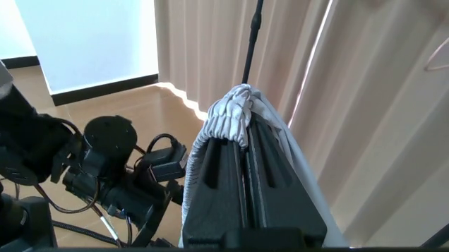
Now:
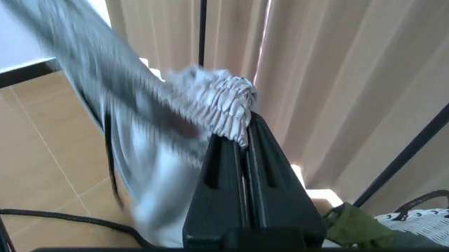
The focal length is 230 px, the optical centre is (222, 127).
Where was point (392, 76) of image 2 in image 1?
[438, 139]
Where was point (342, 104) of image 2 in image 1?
[381, 160]
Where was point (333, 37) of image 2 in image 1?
[376, 95]
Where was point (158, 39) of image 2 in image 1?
[202, 76]
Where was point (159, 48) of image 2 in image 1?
[201, 84]
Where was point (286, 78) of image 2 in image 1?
[324, 127]
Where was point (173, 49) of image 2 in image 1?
[214, 86]
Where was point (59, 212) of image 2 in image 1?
[90, 229]
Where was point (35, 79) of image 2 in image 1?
[87, 100]
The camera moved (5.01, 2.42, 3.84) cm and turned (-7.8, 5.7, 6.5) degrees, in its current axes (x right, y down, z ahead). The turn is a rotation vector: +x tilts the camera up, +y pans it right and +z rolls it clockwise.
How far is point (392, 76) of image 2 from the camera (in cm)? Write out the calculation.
Same point in image 1: (438, 139)
Lens distortion: too large to triangulate
Depth by eye ≈ 62.2 cm
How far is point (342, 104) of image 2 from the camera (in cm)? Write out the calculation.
Same point in image 1: (381, 160)
Lens distortion: small
Corrected for the turn = (381, 160) rotated by (7.8, -5.7, -6.5) degrees = (349, 112)
Parallax in y = 112 − 104 = 8 px, too small to triangulate
Depth by eye ≈ 75.8 cm
